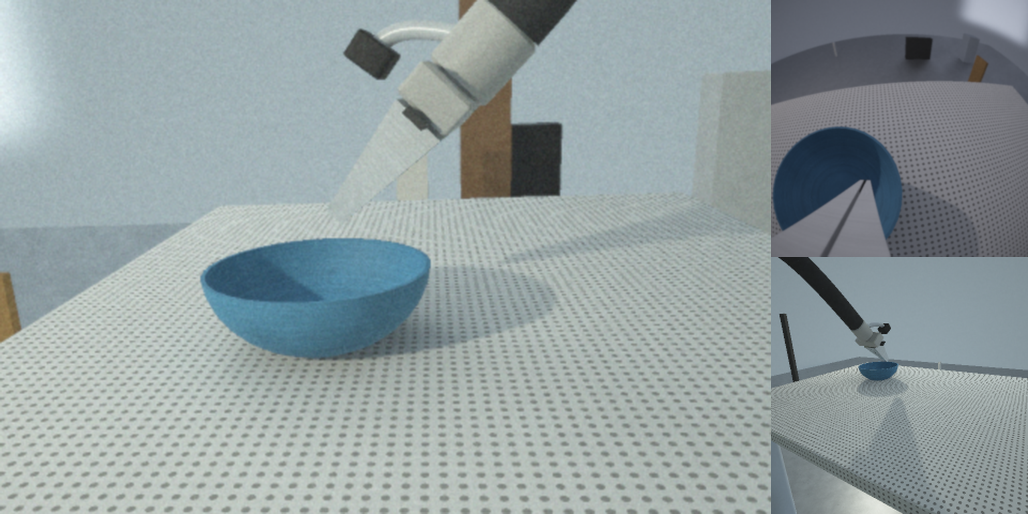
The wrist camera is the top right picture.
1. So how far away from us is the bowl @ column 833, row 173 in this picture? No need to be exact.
I'd estimate 179 millimeters.
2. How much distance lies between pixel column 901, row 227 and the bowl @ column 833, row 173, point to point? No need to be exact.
My estimate is 123 millimeters.
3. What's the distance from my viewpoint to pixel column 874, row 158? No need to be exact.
Close to 172 millimeters.
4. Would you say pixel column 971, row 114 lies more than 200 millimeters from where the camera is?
yep
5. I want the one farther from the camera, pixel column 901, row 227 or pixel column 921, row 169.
Pixel column 921, row 169, by depth.
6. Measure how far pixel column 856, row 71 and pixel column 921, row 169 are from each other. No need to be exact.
Roughly 2228 millimeters.
